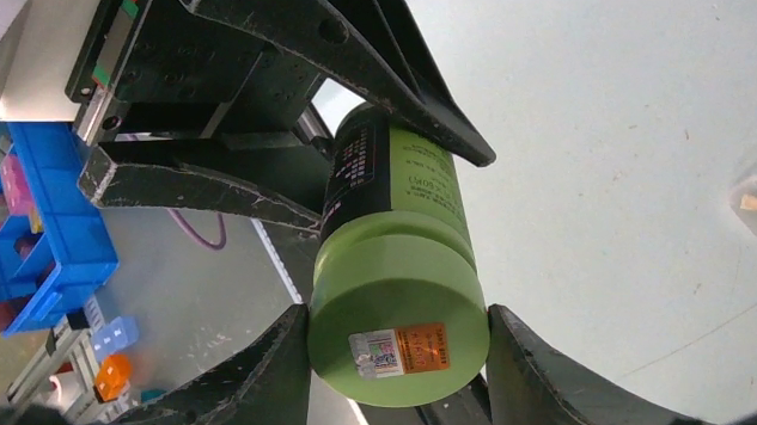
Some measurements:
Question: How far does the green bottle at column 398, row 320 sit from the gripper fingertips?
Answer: 0.023 meters.

